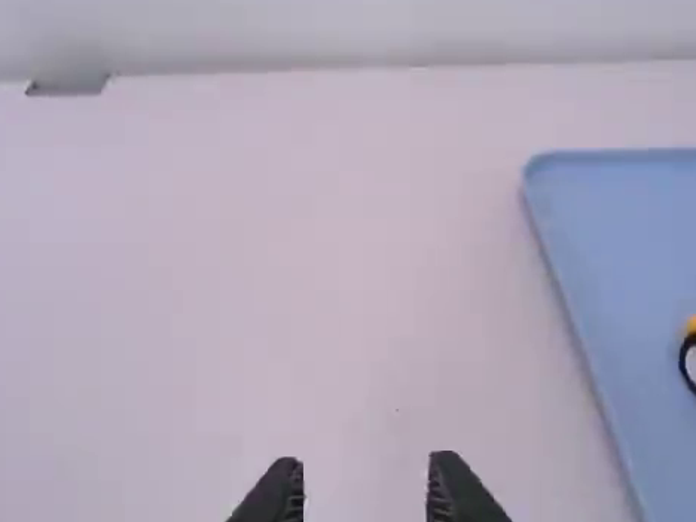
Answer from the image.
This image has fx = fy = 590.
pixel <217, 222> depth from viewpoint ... 36.8 cm.
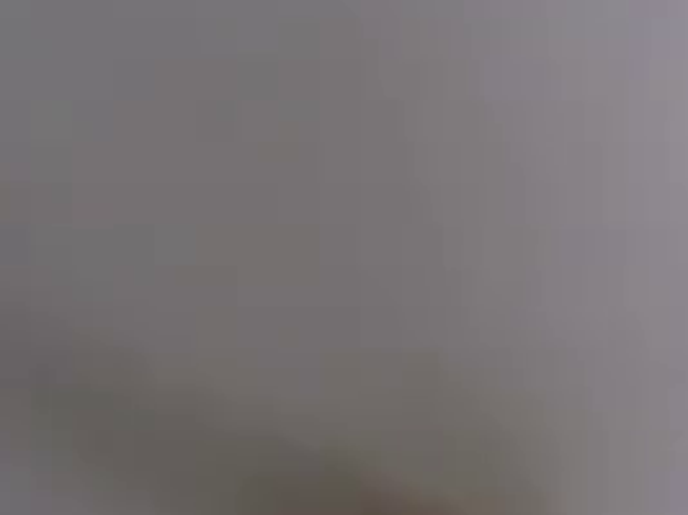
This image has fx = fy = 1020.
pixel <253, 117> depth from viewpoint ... 7.6 cm.
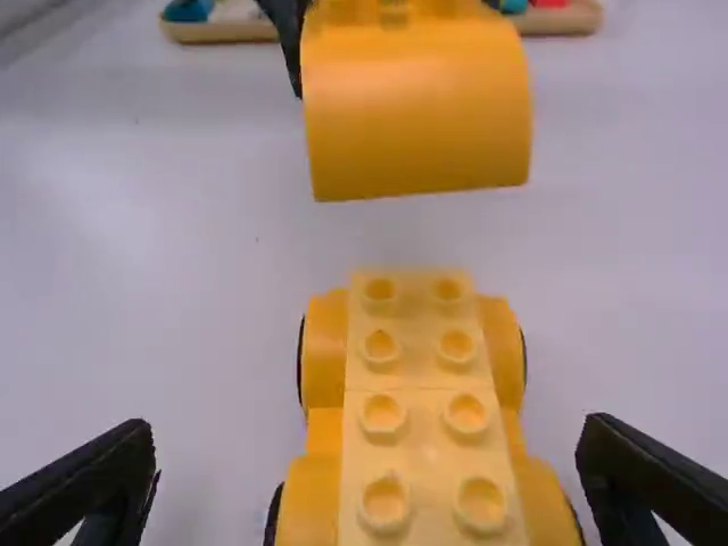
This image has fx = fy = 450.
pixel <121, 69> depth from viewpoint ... 33.6 cm.
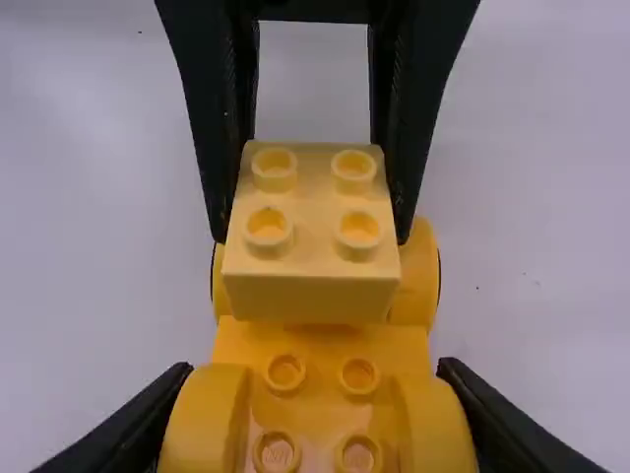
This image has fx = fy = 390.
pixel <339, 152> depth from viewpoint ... 8.5 cm.
